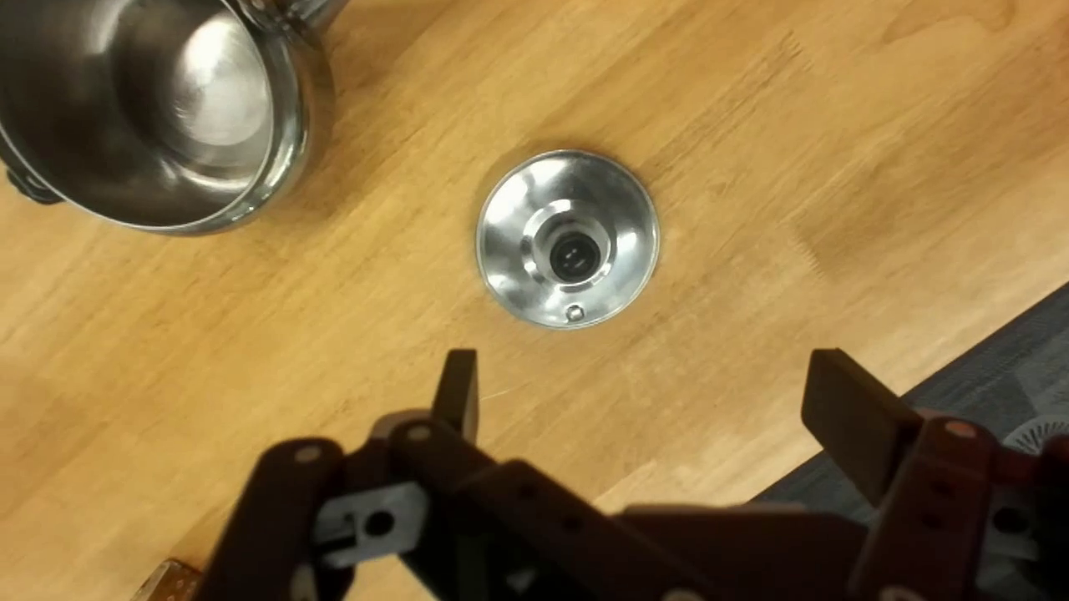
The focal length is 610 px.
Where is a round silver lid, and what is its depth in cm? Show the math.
Position in the image: (569, 232)
Edges: (477, 239), (658, 239)
Size in the image = 658 - 477 = 181 px
True size ≈ 9.3 cm
Distance from the camera = focal length · true size / size in the image = 610 · 9.3 / 181 = 31.3 cm
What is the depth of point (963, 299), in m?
0.354
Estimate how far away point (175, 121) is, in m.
0.286
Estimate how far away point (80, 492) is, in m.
0.356
